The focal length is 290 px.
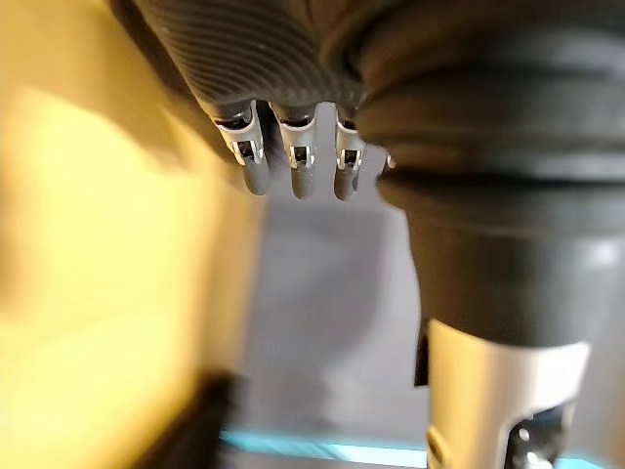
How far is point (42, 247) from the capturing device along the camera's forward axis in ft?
0.36

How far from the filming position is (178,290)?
0.20 meters

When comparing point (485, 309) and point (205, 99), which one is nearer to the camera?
point (485, 309)

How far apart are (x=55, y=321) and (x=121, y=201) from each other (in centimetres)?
5.9

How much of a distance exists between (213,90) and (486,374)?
0.320 feet

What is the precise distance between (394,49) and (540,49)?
23 mm

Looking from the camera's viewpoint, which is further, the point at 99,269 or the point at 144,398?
the point at 144,398

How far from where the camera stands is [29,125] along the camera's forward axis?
0.10 metres

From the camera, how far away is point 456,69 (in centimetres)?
4.7

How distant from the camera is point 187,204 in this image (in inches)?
7.66

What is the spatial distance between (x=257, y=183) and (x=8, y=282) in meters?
0.12

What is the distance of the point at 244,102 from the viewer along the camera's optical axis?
106mm

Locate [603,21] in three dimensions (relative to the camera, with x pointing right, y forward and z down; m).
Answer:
(0.042, 0.043, -0.033)

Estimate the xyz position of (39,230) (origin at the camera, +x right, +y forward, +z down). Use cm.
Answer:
(-10.5, 10.8, -0.5)

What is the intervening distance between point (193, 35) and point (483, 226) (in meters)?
0.07

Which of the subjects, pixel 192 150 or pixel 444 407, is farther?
pixel 192 150

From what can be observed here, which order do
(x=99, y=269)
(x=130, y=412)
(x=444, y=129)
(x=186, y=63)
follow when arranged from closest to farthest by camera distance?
(x=444, y=129) < (x=186, y=63) < (x=99, y=269) < (x=130, y=412)

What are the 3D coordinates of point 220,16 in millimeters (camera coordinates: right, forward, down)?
(-22, 64, -49)

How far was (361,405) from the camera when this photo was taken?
66.2 centimetres

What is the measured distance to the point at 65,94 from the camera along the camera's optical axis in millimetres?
106

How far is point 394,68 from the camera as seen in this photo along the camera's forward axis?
0.05 m

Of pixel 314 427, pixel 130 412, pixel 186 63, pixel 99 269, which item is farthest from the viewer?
pixel 314 427

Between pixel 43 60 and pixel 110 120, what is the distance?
0.106 ft
